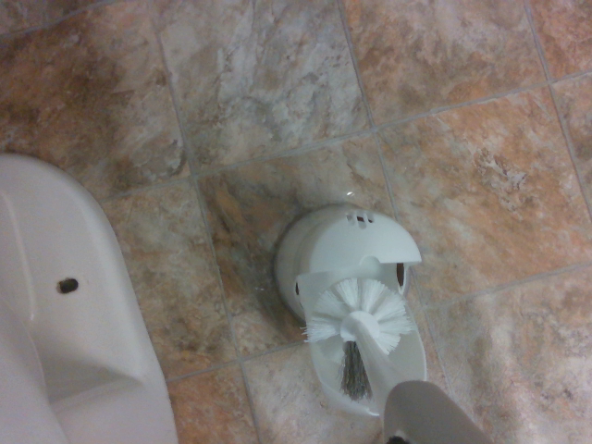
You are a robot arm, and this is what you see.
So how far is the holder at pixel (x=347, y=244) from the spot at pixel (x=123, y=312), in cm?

26.0 cm.

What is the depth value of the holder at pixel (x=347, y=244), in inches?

15.9 in.

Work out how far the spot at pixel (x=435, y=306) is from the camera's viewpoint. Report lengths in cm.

57.2 cm.

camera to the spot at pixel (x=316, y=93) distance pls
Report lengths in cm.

58.7 cm.

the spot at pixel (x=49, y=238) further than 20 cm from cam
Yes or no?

Yes.

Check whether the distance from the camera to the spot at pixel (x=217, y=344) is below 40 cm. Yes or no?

No.

